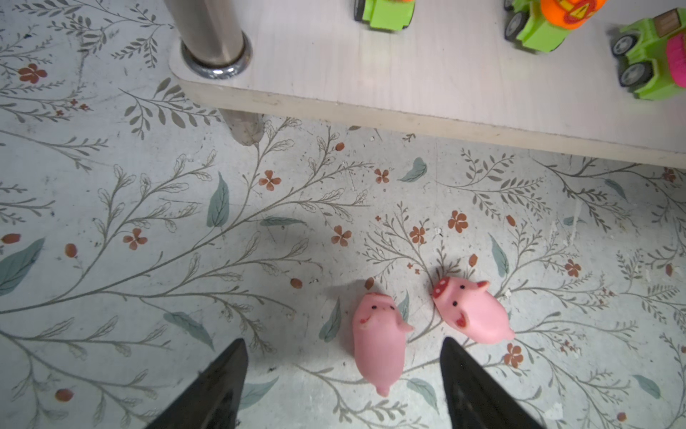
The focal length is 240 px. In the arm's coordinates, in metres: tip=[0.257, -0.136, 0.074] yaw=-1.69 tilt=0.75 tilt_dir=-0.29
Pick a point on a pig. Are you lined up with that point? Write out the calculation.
Pig: at (472, 311)
Going straight down, the gripper lands at: (325, 328)
Gap right in the picture ~ 0.088 m
Gap up in the picture ~ 0.010 m
Picture right, in the arm's axes = (cos(yaw), sin(yaw)) = (cos(-1.69), sin(-1.69)) = (-0.119, -0.993)
Picture up, in the arm's axes = (-sin(yaw), cos(yaw)) = (0.993, -0.119)
Move = gap right * picture right + gap up * picture up = 0.088 * (-0.119, -0.993) + 0.010 * (0.993, -0.119) = (-0.001, -0.089) m
Goal = tip + move = (0.257, -0.136) + (-0.001, -0.089) = (0.256, -0.225) m
Length of the move = sqrt((-0.001)**2 + (-0.089)**2) = 0.089 m
Lined up (within 0.02 m)? 0.089 >= 0.02, so no
